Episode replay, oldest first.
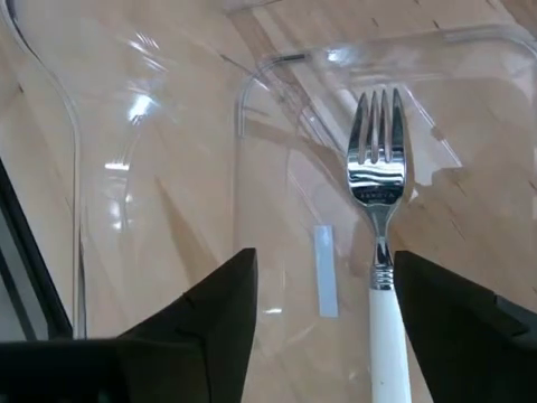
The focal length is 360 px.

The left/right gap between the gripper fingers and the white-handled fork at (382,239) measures 2.4 centimetres right.
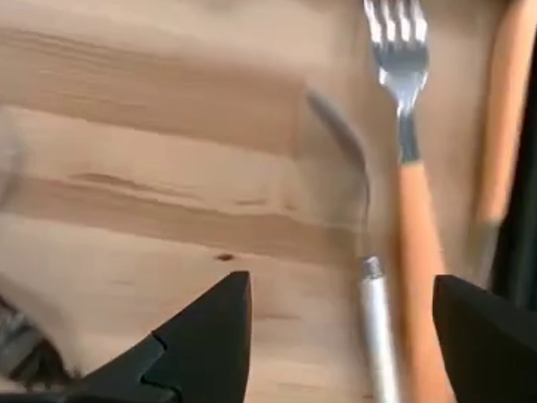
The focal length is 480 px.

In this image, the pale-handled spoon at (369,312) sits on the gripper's right.
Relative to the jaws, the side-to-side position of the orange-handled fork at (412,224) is 3.4 centimetres right.
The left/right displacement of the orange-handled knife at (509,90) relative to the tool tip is 7.8 centimetres right.
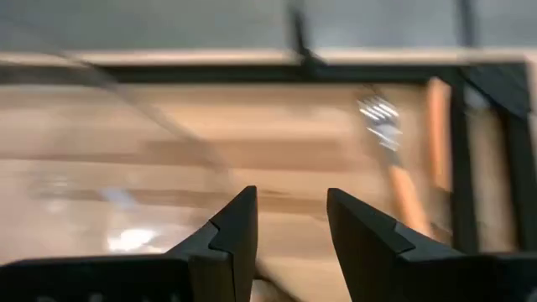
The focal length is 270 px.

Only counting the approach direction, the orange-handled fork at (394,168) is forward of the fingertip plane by 15.6 centimetres.
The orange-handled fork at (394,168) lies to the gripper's right.
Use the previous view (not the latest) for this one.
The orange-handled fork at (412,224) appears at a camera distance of 21.4 centimetres.
